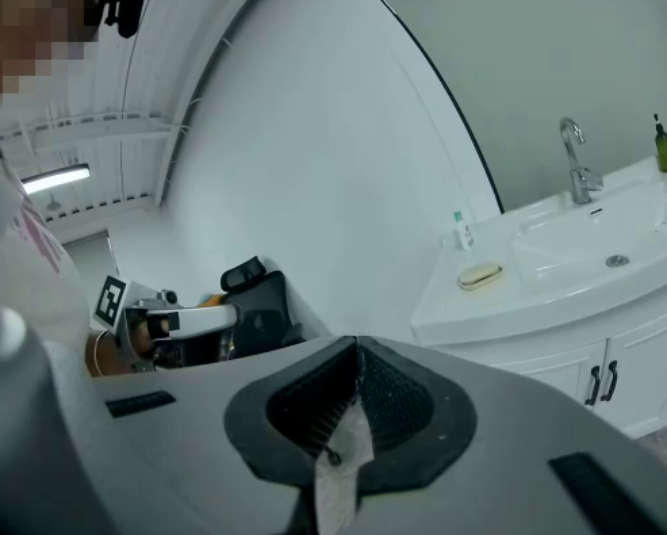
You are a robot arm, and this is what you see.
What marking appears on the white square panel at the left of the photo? A black-and-white square fiducial marker
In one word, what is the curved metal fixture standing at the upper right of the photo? Faucet
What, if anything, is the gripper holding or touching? A pale, flat strip of material
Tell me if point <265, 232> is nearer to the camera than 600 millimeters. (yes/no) No.
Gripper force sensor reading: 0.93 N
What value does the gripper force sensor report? 0.93 N
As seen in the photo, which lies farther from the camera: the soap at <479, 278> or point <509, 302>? It's the soap at <479, 278>.
